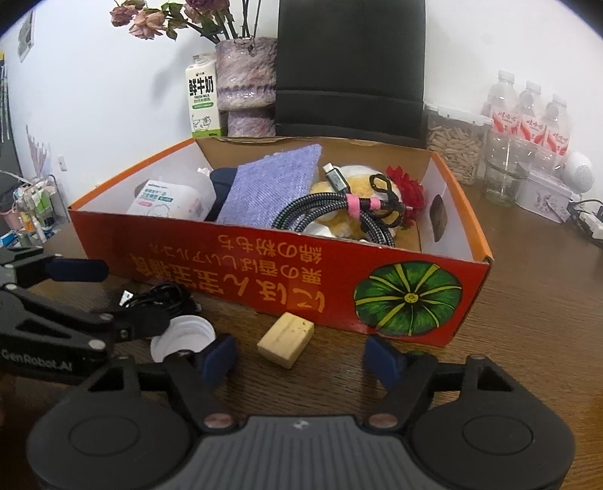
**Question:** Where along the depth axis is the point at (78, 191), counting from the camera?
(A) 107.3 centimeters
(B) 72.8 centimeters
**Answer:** A

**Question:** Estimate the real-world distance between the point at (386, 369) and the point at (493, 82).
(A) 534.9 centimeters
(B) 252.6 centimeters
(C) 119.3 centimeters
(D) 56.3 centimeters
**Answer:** D

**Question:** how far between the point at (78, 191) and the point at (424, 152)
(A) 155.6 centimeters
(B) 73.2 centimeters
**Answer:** A

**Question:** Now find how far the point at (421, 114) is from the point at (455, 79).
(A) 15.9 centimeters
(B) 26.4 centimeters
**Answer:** A

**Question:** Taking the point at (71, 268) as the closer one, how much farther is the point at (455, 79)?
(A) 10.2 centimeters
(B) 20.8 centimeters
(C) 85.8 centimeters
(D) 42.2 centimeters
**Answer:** B

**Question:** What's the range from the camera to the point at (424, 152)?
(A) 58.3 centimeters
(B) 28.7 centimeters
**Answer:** B

